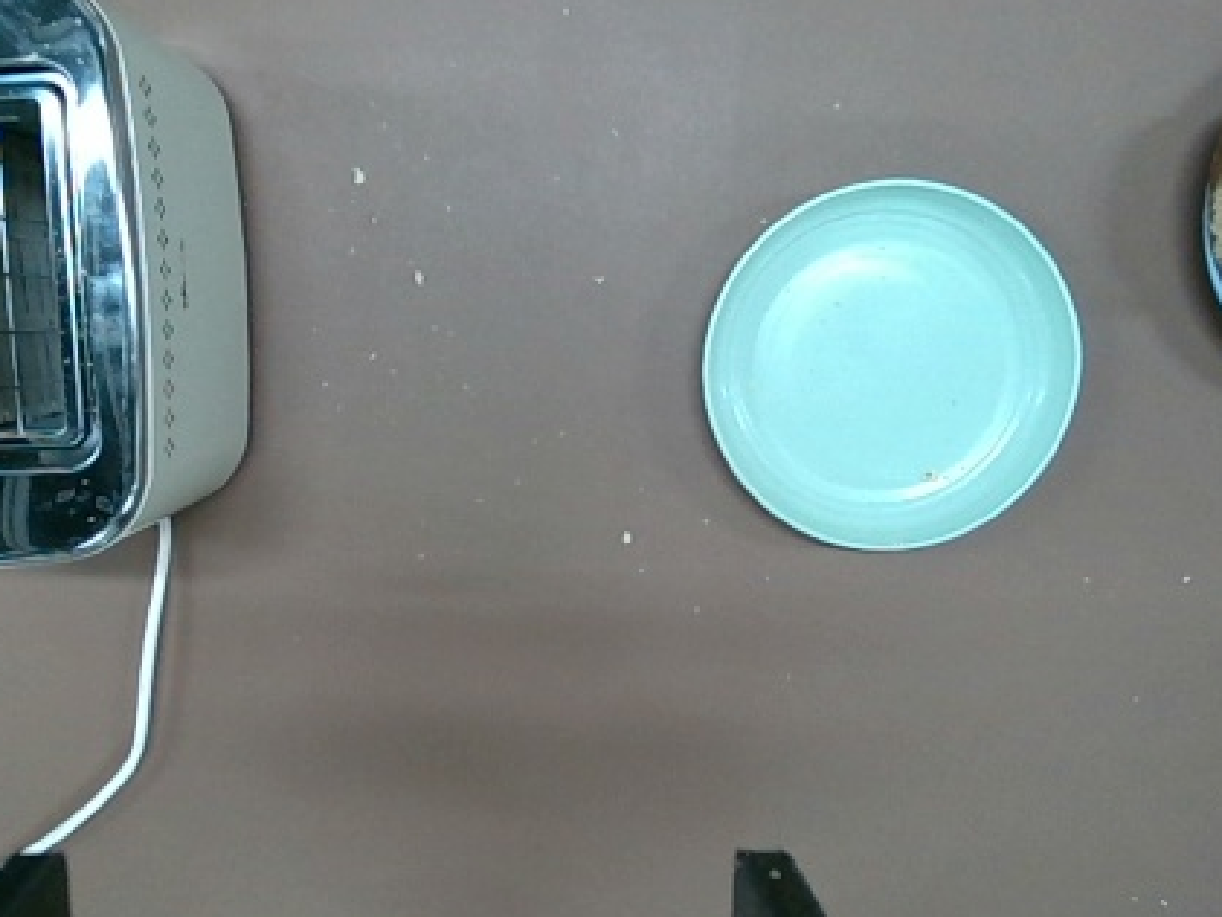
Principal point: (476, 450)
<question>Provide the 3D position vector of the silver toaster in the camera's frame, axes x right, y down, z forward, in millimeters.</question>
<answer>(-162, -125, 452)</answer>
